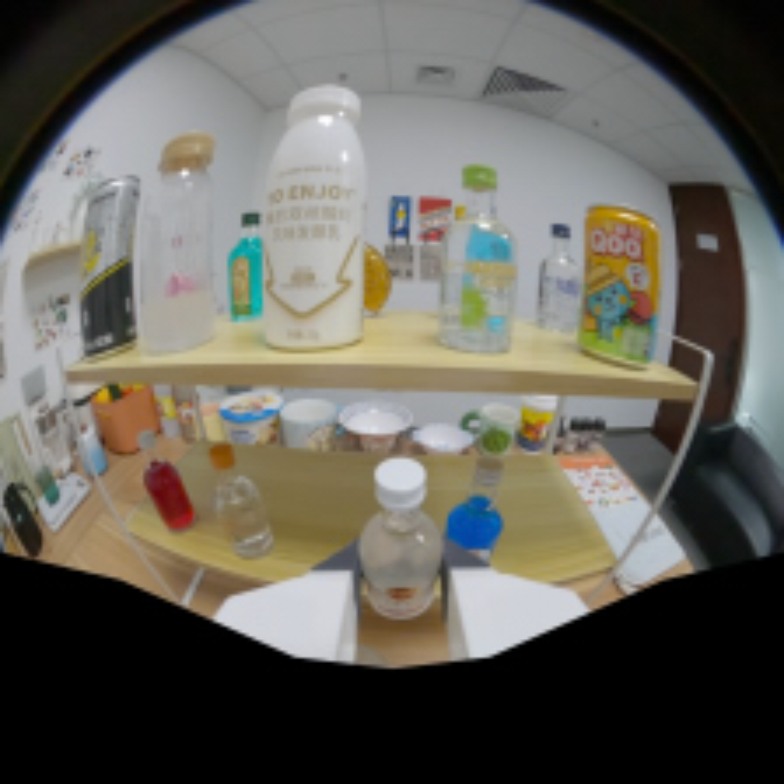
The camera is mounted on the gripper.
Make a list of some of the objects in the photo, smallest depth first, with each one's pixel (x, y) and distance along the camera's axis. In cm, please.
- white plastic bottle: [316, 183]; 10.7 cm
- orange drink can: [621, 299]; 12.3 cm
- bottle with tan cap: [176, 257]; 12.5 cm
- clear bottle with green cap: [477, 271]; 12.7 cm
- blue liquid bottle: [474, 523]; 18.3 cm
- clear bottle with orange cap: [239, 505]; 18.6 cm
- red liquid bottle: [162, 481]; 19.4 cm
- white plastic bottle: [558, 278]; 21.3 cm
- blue liquid bottle: [243, 264]; 22.0 cm
- white plastic bottle: [162, 393]; 60.0 cm
- white bowl: [376, 425]; 63.7 cm
- white bowl: [435, 439]; 66.1 cm

